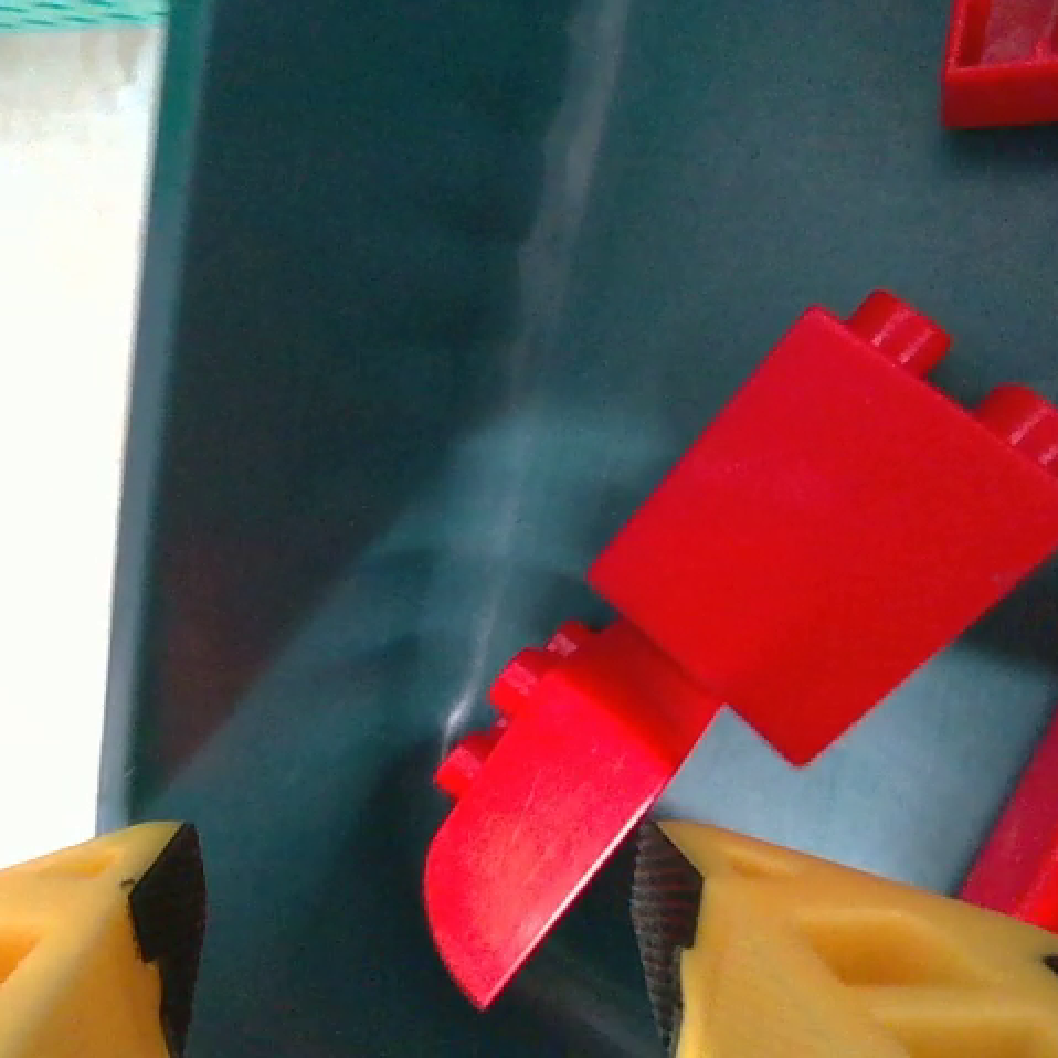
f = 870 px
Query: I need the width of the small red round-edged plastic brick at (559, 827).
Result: 23 millimeters
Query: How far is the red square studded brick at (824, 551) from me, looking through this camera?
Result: 88 millimeters
